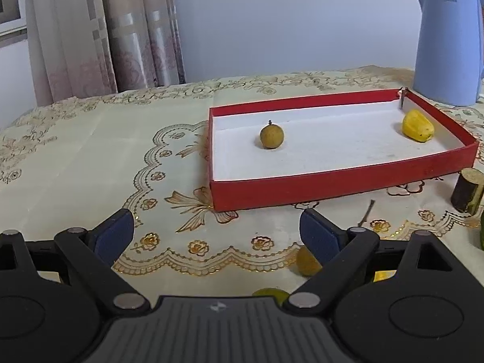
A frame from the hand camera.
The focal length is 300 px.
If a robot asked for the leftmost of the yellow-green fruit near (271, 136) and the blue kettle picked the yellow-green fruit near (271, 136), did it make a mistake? no
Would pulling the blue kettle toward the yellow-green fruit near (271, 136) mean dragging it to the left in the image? yes
